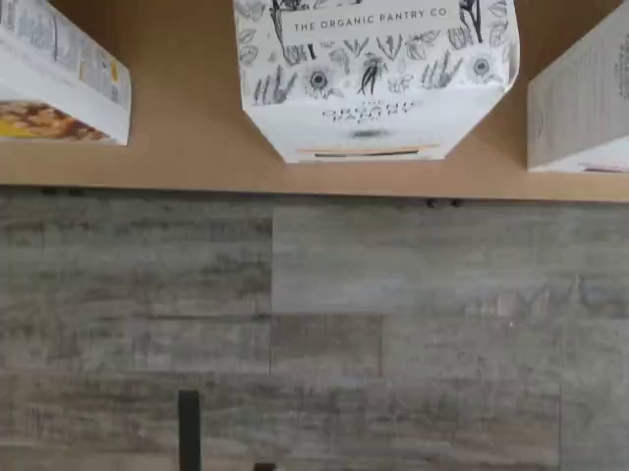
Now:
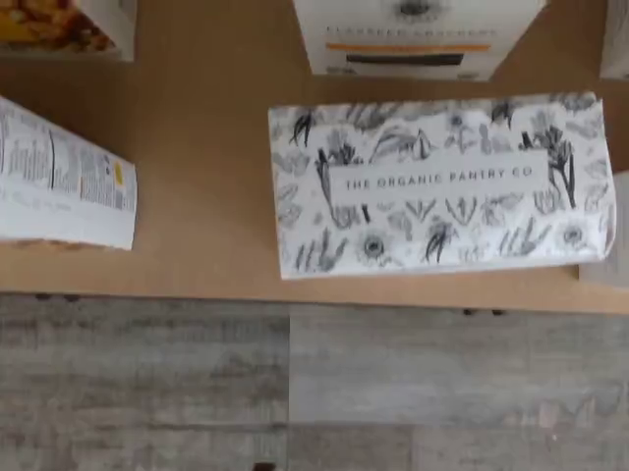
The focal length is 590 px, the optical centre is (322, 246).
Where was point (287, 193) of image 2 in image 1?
[247, 36]
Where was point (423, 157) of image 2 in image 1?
[358, 2]
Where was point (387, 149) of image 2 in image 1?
out of view
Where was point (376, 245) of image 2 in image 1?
[321, 79]
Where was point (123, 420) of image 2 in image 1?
[123, 311]
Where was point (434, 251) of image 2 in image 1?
[368, 83]
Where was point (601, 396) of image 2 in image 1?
[554, 287]
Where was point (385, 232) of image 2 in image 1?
[328, 66]
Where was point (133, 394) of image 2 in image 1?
[132, 289]
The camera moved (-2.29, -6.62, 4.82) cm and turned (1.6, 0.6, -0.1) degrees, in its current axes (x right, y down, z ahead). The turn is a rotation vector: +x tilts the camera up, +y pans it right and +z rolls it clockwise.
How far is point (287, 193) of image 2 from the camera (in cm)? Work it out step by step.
Same point in image 1: (247, 36)
Lens distortion: small
With the camera's turn undone = (247, 36) rotated by (-1.6, -0.6, 0.1) degrees = (242, 54)
Shift in y = 54 - 193 = -139 px
Pixels from centre = 54 - 246 = -192 px
Depth = (focal length * move down - pixels from centre * move ahead) / shift = (590 * (-6.62) - (-192) * 4.82) / (-139) = (-3905.8 - (-925.44)) / (-139) = -2980.36 / (-139) = 21.4 cm
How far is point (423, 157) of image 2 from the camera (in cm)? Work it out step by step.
Same point in image 1: (358, 2)
Lens distortion: small
With the camera's turn undone = (358, 2) rotated by (-1.6, -0.6, 0.1) degrees = (352, 21)
Shift in y = 21 - 157 = -136 px
Pixels from centre = 21 - 246 = -225 px
Depth = (focal length * move down - pixels from centre * move ahead) / shift = (590 * (-6.62) - (-225) * 4.82) / (-136) = (-3905.8 - (-1084.5)) / (-136) = -2821.3 / (-136) = 20.7 cm
